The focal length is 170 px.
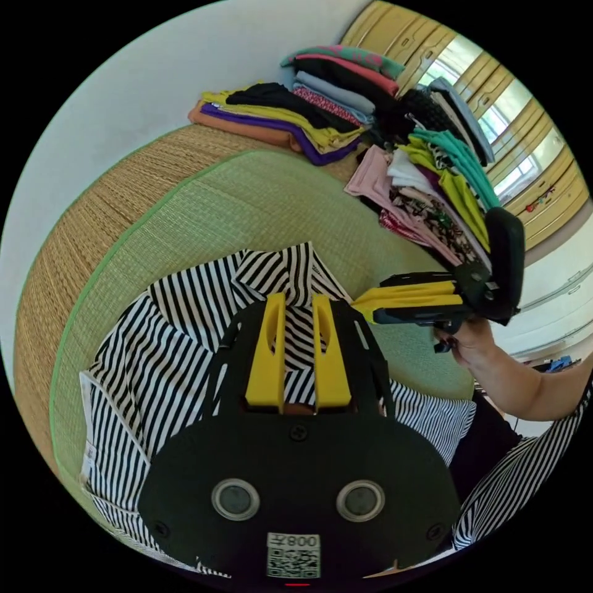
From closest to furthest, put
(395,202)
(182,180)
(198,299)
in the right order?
(198,299) → (182,180) → (395,202)

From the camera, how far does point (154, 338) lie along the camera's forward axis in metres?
0.145

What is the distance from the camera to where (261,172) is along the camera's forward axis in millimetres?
274

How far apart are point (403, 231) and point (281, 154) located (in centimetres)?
32.8

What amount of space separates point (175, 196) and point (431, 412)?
1.819 ft

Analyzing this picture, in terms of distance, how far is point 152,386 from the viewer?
0.422ft

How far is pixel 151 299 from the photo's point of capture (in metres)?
0.151

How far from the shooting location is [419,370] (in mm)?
233

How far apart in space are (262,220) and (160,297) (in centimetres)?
17.2

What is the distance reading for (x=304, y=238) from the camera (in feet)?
0.811

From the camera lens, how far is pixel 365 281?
256 mm

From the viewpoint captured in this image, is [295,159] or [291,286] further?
[295,159]

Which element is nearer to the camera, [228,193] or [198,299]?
[198,299]

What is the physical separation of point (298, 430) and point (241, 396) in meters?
0.027

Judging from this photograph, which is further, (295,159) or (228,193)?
(295,159)

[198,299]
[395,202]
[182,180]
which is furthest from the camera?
[395,202]

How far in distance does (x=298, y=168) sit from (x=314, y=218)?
0.507 ft

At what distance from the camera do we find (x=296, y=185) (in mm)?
287

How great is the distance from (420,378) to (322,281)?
0.228 metres

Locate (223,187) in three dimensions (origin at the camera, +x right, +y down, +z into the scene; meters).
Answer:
(-0.127, -0.192, 0.238)

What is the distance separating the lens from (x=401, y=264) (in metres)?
0.302

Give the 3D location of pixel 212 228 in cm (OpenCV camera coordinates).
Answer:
(-12.0, -10.2, 21.0)

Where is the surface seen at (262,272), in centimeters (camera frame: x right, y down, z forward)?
(-4.3, -3.5, 19.6)
